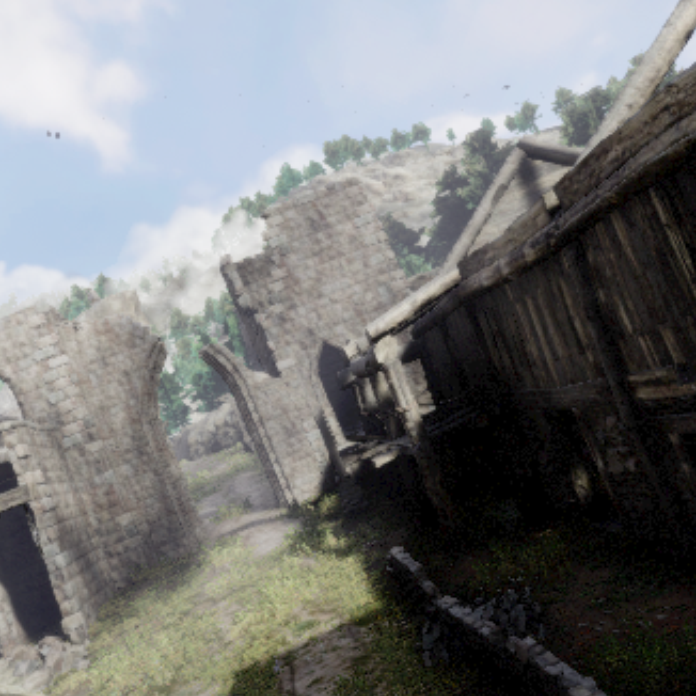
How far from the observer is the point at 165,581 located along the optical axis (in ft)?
68.8

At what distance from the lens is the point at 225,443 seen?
6467 cm

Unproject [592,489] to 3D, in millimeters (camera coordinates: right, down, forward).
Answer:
(4448, 2649, 12980)

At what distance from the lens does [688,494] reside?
9605 millimetres

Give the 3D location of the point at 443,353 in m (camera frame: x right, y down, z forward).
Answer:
(2.42, 0.18, 18.27)

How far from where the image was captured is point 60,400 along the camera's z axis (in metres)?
23.9

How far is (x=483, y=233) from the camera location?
2025 centimetres

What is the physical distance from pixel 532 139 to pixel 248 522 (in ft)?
52.6

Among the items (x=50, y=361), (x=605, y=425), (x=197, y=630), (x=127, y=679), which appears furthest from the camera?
(x=50, y=361)

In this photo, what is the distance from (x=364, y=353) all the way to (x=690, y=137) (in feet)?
33.9

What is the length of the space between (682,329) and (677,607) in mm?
3631

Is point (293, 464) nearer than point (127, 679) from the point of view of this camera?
No

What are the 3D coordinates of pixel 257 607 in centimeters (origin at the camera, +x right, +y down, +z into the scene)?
(-202, 567, 1459)

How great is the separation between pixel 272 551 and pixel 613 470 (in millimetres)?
10817

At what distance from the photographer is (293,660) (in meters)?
11.7

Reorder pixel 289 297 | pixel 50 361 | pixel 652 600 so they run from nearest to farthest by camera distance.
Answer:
pixel 652 600
pixel 50 361
pixel 289 297

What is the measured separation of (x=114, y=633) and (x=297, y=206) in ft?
55.6

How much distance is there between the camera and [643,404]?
988cm

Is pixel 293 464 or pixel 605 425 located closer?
pixel 605 425

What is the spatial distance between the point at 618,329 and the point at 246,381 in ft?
56.9

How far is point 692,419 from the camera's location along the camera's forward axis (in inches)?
349

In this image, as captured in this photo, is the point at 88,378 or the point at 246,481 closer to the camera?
the point at 88,378

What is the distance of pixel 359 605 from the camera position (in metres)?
13.2
